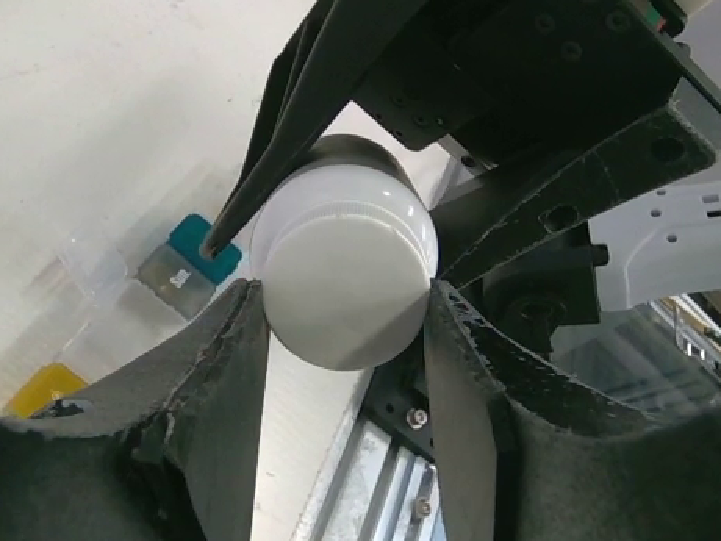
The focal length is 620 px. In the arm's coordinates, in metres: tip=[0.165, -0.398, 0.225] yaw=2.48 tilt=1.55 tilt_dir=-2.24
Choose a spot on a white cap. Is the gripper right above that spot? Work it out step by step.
White cap: at (344, 240)
Where the gripper would land: (348, 293)
Offset right in the image ~ -0.012 m
Offset up in the image ~ 0.002 m
Image right, in the arm's axes = (cos(yaw), sin(yaw)) = (cos(2.48), sin(2.48)) = (-0.789, 0.614)
Image up, in the arm's axes = (-sin(yaw), cos(yaw)) = (-0.614, -0.789)
Move = offset right * image right + offset up * image up = -0.012 * (-0.789, 0.614) + 0.002 * (-0.614, -0.789) = (0.008, -0.009) m
New position = tip + move = (0.165, -0.398) + (0.008, -0.009) = (0.173, -0.407) m
Distance to move = sqrt(0.008**2 + (-0.009)**2) = 0.012 m
Lined up (within 0.02 m)? 0.012 < 0.02, so yes
